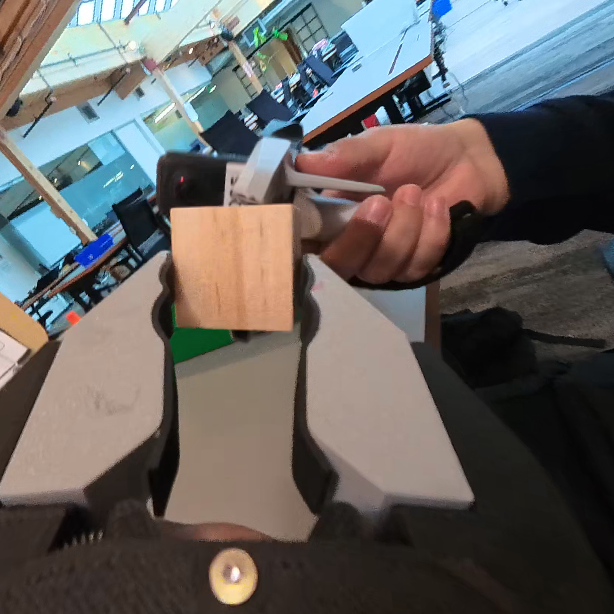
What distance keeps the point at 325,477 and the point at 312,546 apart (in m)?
0.018

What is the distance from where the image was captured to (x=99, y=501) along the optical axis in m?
0.060

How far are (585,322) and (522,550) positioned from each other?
138.2 cm

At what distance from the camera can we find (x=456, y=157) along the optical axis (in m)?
0.260

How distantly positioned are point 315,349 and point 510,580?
0.162 ft

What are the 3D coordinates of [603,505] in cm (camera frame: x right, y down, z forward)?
(21.9, 15.0, 36.3)

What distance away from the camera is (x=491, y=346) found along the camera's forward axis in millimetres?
1093

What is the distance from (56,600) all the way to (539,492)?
0.070 meters

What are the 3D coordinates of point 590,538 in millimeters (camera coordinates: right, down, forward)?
(210, 177, 365)

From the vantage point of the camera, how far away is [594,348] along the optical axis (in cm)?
118.6

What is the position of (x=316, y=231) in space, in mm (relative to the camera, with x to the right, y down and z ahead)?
(2, -43, 227)

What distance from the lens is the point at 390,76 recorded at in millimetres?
1710

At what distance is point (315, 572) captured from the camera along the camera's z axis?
5.2cm

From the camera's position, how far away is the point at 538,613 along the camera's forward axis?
0.057 metres

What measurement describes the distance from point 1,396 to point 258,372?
1.144ft

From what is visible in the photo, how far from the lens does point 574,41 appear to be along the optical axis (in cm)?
312.6

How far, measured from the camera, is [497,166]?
0.271 metres
